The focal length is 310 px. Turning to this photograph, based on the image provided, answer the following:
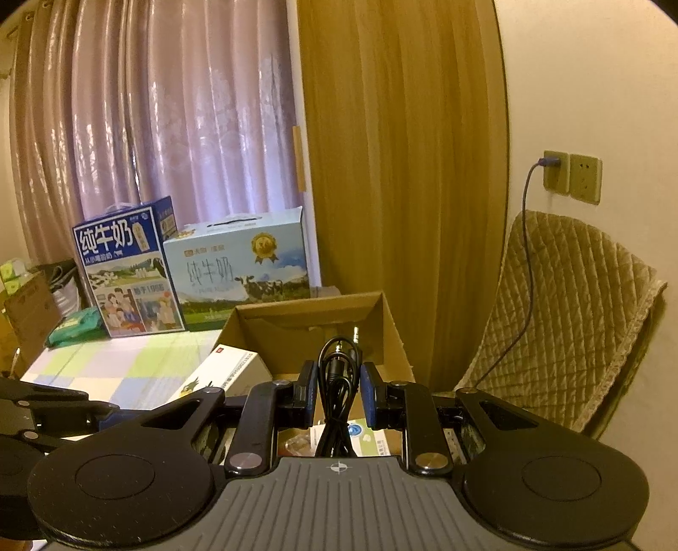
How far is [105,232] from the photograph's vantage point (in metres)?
0.50

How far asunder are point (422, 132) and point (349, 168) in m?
0.19

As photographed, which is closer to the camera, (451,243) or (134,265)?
(134,265)

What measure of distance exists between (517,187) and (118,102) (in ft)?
5.60

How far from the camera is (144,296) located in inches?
22.59

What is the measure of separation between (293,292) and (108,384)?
1.356 feet

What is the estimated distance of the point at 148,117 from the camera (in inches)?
45.79

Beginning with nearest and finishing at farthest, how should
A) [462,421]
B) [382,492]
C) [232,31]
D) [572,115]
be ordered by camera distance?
1. [382,492]
2. [462,421]
3. [572,115]
4. [232,31]

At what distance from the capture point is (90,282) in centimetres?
53.9

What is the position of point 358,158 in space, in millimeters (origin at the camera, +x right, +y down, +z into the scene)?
(45, -289, 639)

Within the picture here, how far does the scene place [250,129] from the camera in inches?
49.98

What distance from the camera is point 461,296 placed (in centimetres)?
83.7

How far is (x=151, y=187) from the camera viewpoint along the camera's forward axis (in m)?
1.30

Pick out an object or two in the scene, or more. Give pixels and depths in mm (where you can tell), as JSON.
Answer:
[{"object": "cardboard box", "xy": [314, 310], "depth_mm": 432}, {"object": "ointment box", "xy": [225, 373], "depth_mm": 180}, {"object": "green pack", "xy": [76, 324], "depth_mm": 573}, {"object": "coiled black cable", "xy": [339, 373]}]

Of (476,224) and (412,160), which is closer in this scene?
(412,160)

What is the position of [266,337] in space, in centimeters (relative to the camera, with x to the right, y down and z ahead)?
(-10.4, 6.4, 45.3)

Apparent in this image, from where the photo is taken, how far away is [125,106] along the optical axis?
3.537 feet

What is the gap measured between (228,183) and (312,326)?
3.891 feet
